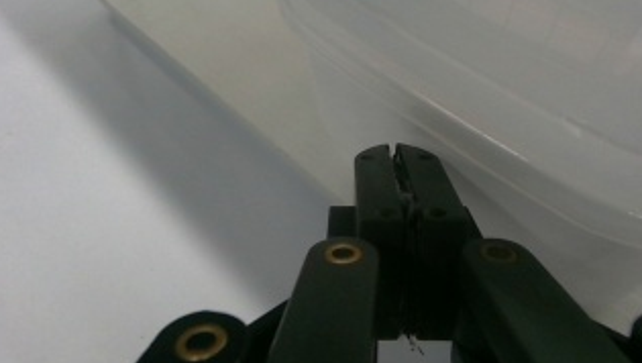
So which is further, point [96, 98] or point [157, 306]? Of point [96, 98] and point [157, 306], the more distant from the viewpoint is point [96, 98].
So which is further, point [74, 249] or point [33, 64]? Of point [74, 249] and point [33, 64], the more distant from the viewpoint is point [33, 64].
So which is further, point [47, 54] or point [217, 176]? Of point [47, 54] and point [217, 176], the more distant from the viewpoint is point [47, 54].
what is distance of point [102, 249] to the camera The range from the camera to point [102, 249] is 17.4 cm.
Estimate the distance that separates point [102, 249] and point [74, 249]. Measured point to point, point [102, 249] and point [74, 249] are 1.1 cm apart.
